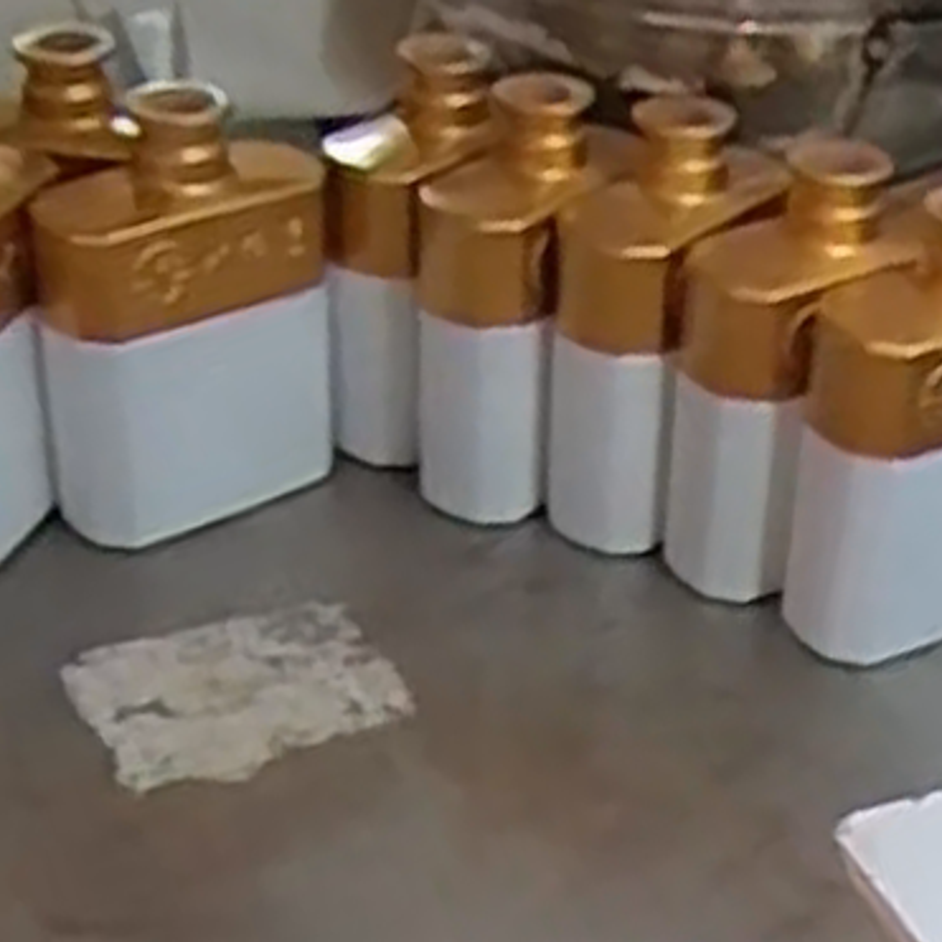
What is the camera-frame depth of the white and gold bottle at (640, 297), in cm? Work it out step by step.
Opposite edges: (714, 98), (557, 532)
Physical size parallel to the image plane ≈ 18.0 cm
Size in pixels = √((714 - 557)² + (532 - 98)²) = 462 px
Focal length ≈ 1830 px
Distance from the camera = focal length × physical size / size in pixels = 1830 × 18.0 / 462 = 71.3 cm
